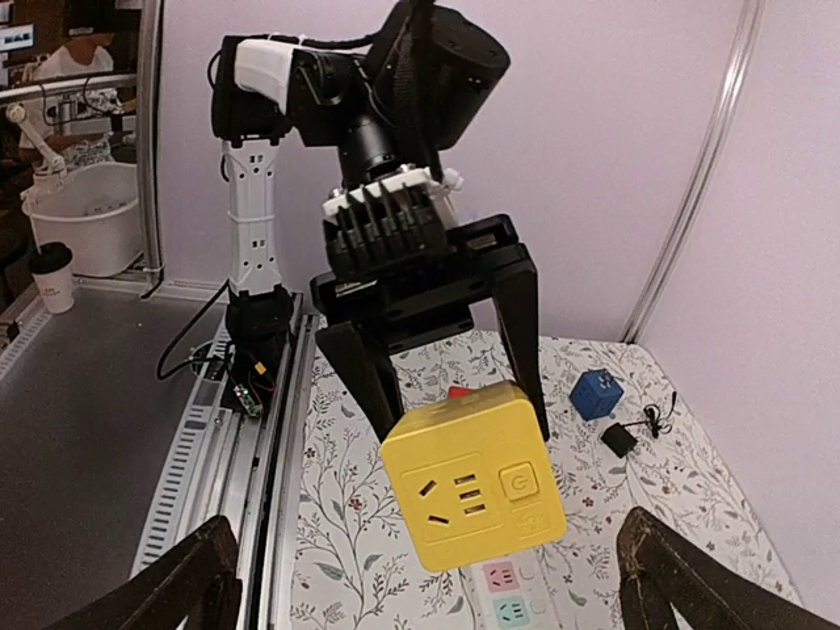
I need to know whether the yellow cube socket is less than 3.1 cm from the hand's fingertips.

No

